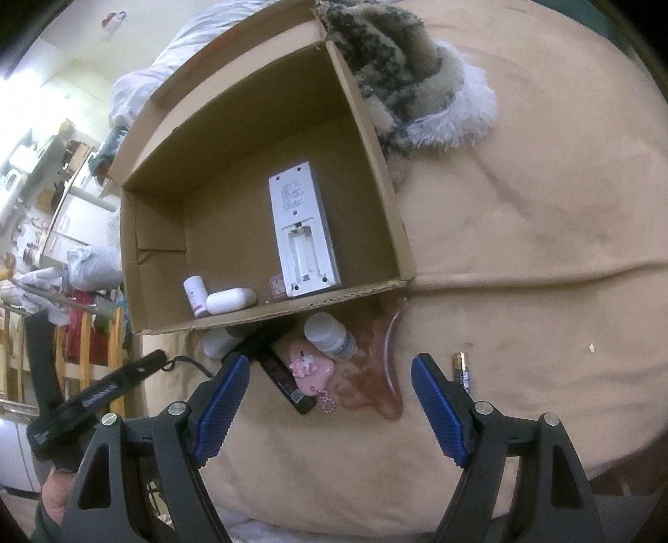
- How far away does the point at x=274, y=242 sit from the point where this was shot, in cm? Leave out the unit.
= 25.6
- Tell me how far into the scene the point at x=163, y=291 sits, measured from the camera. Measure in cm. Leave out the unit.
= 26.6
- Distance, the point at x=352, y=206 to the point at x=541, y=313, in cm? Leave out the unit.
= 18.5
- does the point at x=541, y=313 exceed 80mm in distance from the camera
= yes
